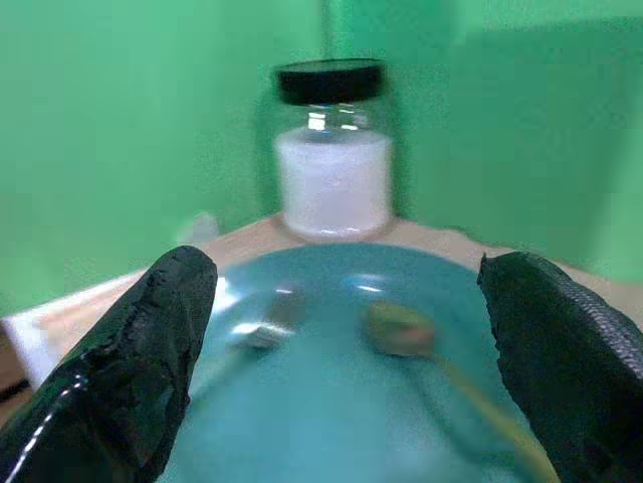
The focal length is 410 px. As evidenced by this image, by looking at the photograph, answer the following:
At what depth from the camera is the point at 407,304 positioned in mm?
263

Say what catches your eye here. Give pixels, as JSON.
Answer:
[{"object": "spoon", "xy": [403, 330]}]

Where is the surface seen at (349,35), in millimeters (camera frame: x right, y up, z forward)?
(26, 191, 388)

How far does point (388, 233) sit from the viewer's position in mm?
384

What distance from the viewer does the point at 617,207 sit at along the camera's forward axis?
0.277 m

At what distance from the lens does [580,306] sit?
7.0 cm

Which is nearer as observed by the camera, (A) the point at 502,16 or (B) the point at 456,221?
(A) the point at 502,16

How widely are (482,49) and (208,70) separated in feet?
0.728

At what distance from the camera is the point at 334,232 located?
1.186 feet

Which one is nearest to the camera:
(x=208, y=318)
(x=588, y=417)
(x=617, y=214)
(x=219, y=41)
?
(x=588, y=417)

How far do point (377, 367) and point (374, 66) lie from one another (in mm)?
219

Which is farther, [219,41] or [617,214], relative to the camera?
[219,41]

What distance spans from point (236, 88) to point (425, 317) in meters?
0.258

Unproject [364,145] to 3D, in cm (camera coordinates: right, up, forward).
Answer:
(3.5, 7.4, 33.1)

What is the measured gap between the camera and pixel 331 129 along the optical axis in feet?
1.065

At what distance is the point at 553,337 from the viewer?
0.074 meters

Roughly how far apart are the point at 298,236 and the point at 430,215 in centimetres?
12.7

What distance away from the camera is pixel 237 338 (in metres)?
0.247
